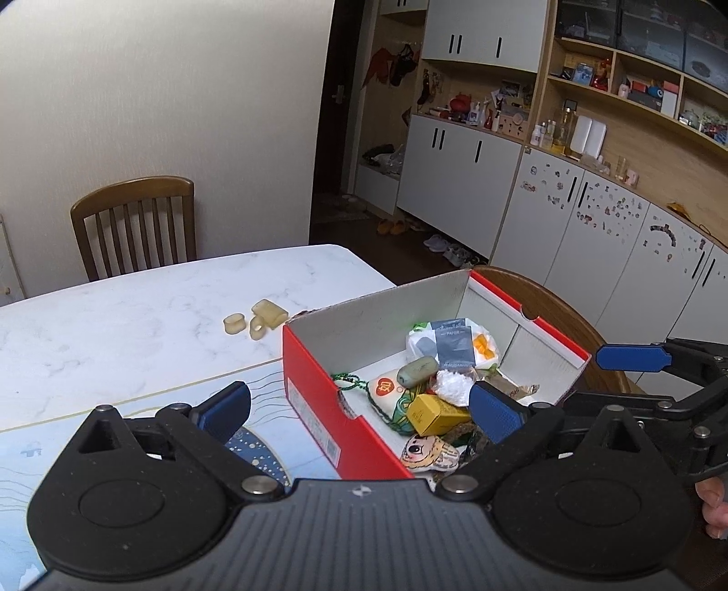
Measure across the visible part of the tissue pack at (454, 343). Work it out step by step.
Real size ≈ 11.1 cm
Opposite edges: (406, 344), (495, 343)
Size in pixels = √((495 - 406)² + (344 - 343)²) = 89 px
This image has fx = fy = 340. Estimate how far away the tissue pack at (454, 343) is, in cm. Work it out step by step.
Depth = focal length · real size / size in pixels = 340 · 11.1 / 89 = 42.4 cm
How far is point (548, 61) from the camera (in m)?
1.372
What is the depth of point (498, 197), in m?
1.945
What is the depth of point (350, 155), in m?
3.043
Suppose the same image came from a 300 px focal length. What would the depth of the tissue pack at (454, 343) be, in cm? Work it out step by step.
Depth = focal length · real size / size in pixels = 300 · 11.1 / 89 = 37.4 cm
